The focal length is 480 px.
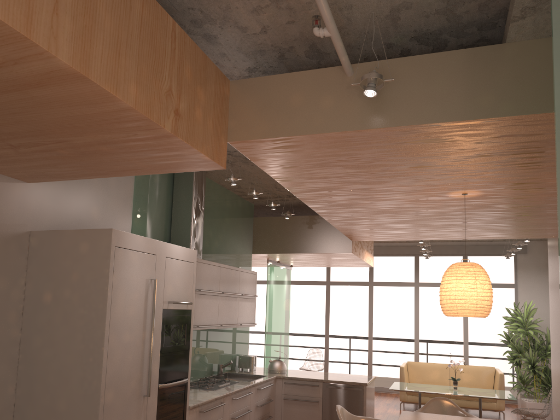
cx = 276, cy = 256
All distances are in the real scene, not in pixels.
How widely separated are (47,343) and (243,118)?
6.70ft

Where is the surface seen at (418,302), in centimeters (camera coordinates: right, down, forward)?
(317, 101, 1081)

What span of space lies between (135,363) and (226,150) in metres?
1.69

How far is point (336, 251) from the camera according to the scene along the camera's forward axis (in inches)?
278

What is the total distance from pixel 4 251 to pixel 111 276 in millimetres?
768

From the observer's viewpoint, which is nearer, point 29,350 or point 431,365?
point 29,350

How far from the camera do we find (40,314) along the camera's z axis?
11.2ft

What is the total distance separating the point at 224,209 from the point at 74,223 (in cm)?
282

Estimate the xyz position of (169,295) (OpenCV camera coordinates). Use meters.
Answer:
(-0.88, 0.32, 3.95)

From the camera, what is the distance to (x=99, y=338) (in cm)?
321

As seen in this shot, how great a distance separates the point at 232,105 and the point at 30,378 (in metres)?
2.33

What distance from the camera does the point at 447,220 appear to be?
521 cm

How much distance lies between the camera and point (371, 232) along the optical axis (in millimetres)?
6198

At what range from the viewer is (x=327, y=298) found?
11502 millimetres

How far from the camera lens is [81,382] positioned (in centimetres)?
322

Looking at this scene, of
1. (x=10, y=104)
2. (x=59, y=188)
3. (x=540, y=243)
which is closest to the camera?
(x=10, y=104)

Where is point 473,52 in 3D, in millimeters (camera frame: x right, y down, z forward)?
(1052, -1088, 2572)

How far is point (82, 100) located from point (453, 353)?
32.8ft

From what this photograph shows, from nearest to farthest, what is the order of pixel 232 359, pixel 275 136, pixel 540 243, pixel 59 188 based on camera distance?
pixel 275 136, pixel 59 188, pixel 232 359, pixel 540 243

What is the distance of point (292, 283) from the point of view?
38.9 ft

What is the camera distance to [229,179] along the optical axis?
15.0 ft

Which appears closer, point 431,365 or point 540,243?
point 431,365

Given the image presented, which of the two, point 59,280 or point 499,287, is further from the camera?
point 499,287
